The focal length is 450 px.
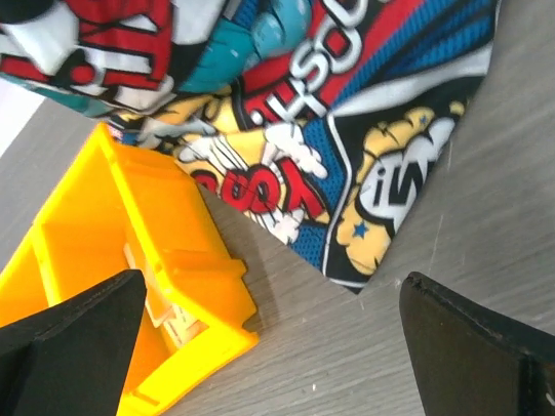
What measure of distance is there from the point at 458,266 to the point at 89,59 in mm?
215

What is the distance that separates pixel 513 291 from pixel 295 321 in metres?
0.130

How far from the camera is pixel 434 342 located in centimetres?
11.5

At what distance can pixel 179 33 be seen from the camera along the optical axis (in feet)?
0.795

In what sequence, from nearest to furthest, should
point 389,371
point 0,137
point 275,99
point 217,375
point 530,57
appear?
point 530,57 < point 389,371 < point 275,99 < point 217,375 < point 0,137

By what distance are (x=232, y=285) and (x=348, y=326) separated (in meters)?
0.083

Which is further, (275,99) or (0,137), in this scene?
(0,137)

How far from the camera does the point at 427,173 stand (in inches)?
9.13

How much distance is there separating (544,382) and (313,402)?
22.3cm

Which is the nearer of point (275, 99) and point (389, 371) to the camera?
point (389, 371)

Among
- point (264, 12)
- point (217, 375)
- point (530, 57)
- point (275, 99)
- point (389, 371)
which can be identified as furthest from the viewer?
point (217, 375)

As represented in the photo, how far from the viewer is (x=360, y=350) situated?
0.836ft

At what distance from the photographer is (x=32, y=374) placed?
0.264 feet

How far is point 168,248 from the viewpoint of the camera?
27.2 cm

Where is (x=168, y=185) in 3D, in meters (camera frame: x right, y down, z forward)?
(-0.079, -0.016, 0.323)

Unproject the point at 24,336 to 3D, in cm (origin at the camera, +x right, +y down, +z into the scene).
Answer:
(-5.1, 2.6, 8.7)

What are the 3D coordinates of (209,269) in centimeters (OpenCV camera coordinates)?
(-4.3, 4.0, 28.2)

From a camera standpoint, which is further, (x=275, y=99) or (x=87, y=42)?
(x=275, y=99)

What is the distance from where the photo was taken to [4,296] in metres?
0.402

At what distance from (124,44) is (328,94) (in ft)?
0.392

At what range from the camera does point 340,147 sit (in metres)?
0.259

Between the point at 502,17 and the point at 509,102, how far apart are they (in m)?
0.044

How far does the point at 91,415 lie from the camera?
0.105 meters
